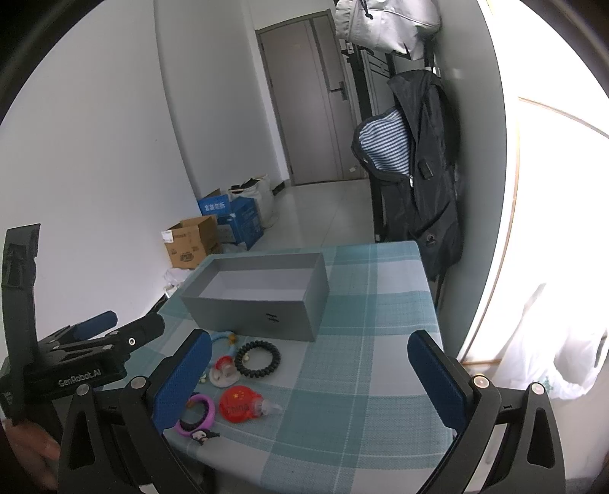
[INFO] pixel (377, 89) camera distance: 84.7cm
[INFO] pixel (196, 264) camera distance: 104.1cm
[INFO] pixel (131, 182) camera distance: 83.3cm
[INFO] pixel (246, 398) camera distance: 19.6cm
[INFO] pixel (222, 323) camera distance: 28.0cm
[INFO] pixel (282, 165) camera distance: 239.2cm
